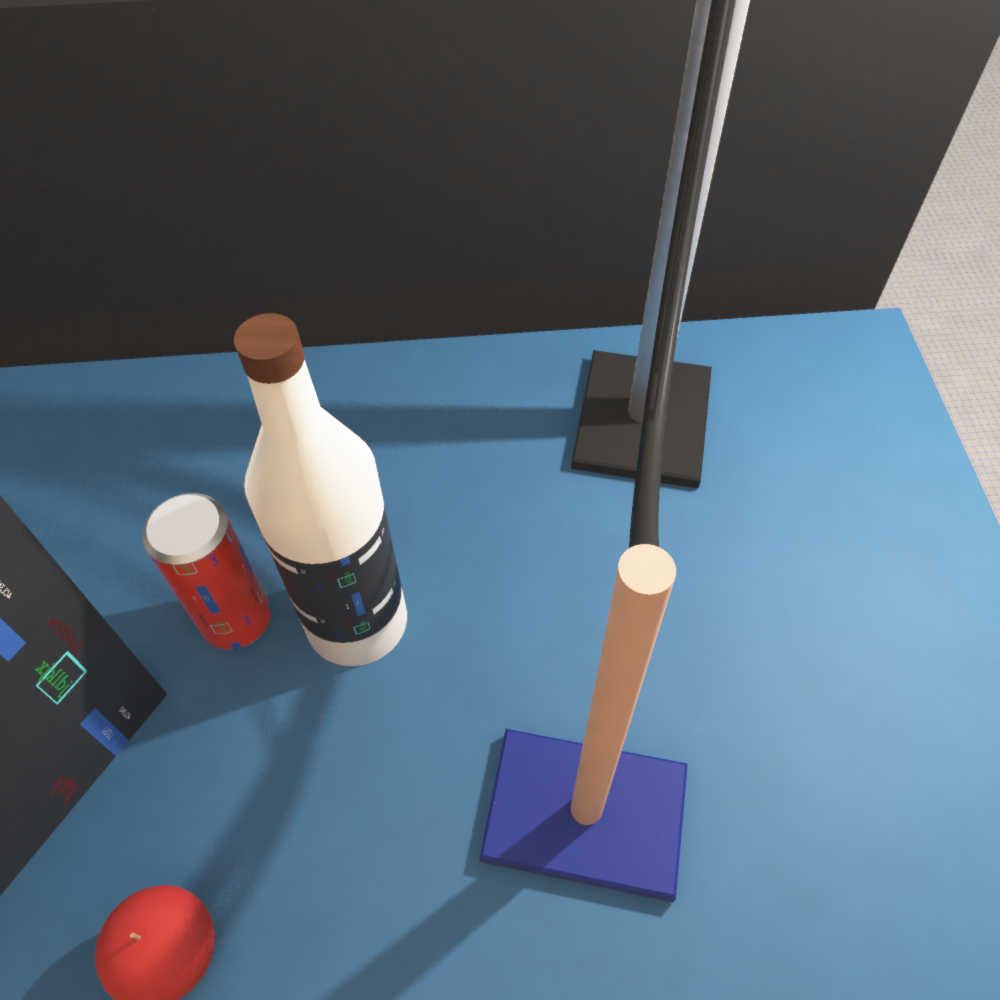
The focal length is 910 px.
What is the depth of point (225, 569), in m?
0.586
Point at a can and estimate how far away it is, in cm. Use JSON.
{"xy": [207, 569], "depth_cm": 57.2}
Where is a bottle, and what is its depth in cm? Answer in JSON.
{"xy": [318, 504], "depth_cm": 49.7}
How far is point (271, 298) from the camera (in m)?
0.853
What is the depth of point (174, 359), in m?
0.828
